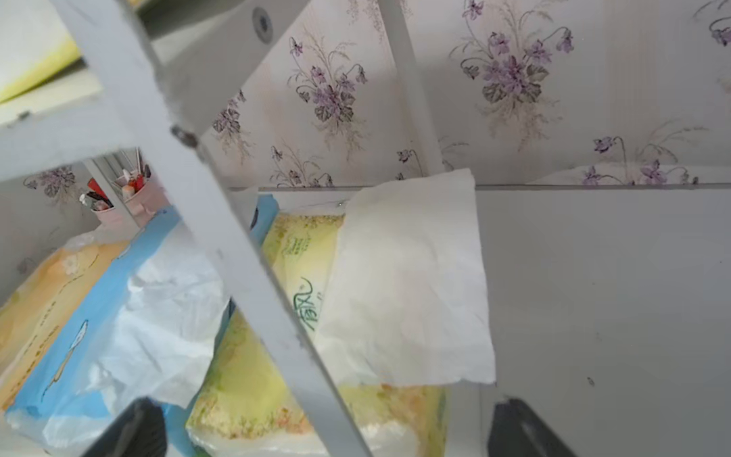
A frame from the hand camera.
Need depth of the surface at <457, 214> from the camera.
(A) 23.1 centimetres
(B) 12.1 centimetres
(A)
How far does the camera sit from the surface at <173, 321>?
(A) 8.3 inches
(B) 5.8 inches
(A)
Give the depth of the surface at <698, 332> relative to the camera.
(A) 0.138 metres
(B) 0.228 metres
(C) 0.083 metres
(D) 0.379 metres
(D)
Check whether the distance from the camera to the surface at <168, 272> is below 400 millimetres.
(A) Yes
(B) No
(A)
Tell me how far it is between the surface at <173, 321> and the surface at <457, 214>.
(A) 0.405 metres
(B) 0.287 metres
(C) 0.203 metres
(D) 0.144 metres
(D)
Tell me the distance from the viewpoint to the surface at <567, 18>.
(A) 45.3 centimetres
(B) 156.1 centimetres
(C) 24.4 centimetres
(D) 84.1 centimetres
(A)
